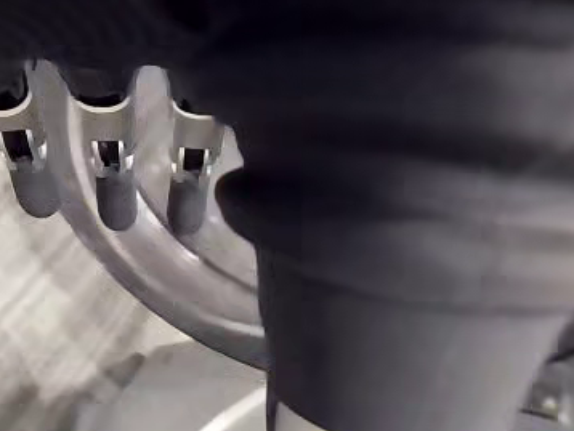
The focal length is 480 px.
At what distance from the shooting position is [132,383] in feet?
2.036

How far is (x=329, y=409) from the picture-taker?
0.078m

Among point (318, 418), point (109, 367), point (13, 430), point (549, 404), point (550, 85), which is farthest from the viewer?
point (109, 367)

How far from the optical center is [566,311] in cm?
7.3

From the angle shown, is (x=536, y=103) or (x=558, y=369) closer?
(x=536, y=103)

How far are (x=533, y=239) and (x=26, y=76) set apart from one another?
0.385 feet

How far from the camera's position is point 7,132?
129mm

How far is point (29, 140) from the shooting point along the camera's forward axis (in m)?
0.134

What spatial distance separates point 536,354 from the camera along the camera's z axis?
77 millimetres

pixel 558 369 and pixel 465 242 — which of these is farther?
pixel 558 369

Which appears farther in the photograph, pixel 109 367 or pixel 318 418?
pixel 109 367

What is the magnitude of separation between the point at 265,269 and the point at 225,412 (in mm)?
415

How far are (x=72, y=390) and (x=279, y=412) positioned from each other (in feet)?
1.919

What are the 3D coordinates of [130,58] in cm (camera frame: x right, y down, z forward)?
(-2.4, -2.3, 7.5)

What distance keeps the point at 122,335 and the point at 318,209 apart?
0.652 metres

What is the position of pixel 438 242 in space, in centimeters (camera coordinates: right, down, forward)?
(1.9, 0.4, 6.5)

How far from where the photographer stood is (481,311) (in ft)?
0.226

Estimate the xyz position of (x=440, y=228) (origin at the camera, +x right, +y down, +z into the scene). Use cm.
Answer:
(1.9, 0.2, 6.4)

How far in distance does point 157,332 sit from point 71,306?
0.472 feet

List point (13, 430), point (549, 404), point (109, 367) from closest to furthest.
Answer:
point (549, 404) < point (13, 430) < point (109, 367)

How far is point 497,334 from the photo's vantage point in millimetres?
71

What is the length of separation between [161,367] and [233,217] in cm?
58.9

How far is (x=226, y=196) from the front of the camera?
75 mm
